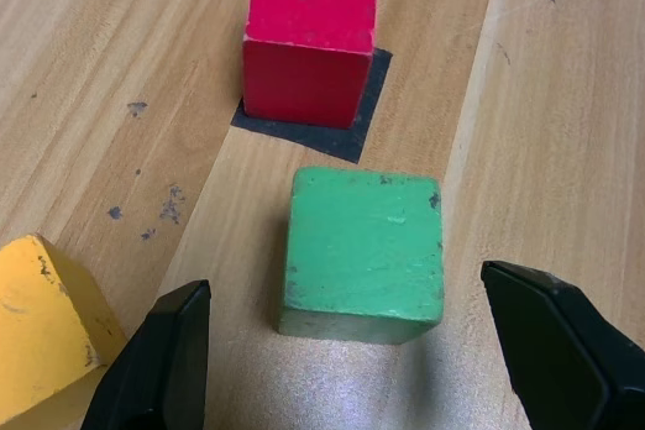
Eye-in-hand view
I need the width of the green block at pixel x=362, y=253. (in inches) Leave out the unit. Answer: 1.6
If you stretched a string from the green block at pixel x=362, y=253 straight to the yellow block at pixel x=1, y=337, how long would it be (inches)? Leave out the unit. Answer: 3.6
